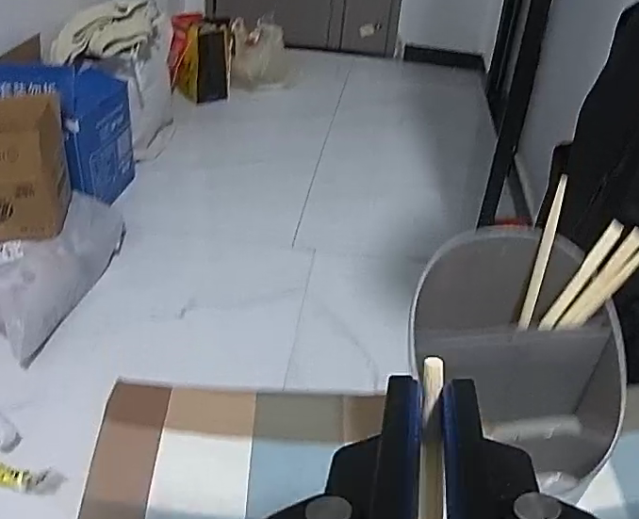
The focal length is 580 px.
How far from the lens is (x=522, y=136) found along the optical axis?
57.70 inches

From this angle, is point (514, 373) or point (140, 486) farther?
point (140, 486)

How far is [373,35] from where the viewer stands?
2342 mm

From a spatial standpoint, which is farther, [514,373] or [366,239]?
[366,239]

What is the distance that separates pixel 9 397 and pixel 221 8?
1989 mm

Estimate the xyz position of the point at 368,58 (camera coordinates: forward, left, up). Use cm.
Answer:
(234.5, -18.5, 84.4)

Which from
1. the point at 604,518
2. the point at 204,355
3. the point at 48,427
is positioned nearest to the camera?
the point at 604,518

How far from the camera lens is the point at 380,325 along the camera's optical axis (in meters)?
1.081

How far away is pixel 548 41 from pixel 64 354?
1.276 metres

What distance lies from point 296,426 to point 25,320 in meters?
0.720

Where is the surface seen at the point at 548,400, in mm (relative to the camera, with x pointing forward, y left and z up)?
(290, -122, -77)

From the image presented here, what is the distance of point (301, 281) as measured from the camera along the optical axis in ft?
3.839

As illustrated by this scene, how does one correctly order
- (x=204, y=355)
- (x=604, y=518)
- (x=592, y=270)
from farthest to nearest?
(x=204, y=355), (x=604, y=518), (x=592, y=270)

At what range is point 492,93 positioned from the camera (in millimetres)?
2041

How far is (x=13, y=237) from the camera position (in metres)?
1.003

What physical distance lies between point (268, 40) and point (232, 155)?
588mm

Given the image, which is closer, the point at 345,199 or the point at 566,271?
the point at 566,271

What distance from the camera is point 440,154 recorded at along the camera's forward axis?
1660 mm

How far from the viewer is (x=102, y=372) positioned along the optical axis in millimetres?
950

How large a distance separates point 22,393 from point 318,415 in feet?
2.372

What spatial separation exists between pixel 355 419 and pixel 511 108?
0.767 m

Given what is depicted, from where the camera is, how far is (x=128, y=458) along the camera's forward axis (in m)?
0.360

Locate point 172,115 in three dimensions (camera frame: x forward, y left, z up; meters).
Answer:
(1.771, 0.478, 0.449)
